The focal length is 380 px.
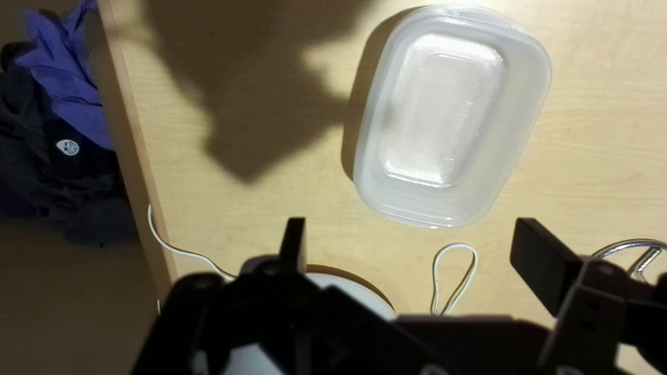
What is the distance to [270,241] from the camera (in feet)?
1.885

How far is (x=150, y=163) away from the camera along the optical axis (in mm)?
524

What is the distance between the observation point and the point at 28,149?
74.4 centimetres

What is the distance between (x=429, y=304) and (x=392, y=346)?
57.8 centimetres

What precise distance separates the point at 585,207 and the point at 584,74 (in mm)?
178

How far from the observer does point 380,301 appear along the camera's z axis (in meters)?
0.598

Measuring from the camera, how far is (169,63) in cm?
45.5

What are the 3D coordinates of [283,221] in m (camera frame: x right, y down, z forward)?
(-0.078, 0.048, 0.554)

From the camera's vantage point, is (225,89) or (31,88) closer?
(225,89)

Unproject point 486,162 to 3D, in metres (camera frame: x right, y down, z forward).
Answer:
(0.175, -0.030, 0.447)

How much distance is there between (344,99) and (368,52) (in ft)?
0.195

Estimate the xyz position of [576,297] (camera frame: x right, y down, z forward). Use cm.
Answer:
(5.9, 2.7, 9.4)

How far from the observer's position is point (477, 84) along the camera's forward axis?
0.424 metres

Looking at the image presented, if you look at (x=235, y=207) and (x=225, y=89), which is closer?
(x=225, y=89)

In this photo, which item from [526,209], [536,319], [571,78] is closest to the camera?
[571,78]

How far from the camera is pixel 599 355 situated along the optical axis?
7.4 cm

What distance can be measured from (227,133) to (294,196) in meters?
0.122

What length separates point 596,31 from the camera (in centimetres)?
39.5

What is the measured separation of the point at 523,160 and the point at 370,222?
213mm

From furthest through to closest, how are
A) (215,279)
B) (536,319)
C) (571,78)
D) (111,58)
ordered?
(536,319), (111,58), (571,78), (215,279)

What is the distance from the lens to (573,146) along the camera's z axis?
1.507 ft

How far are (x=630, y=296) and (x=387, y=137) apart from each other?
1.151ft
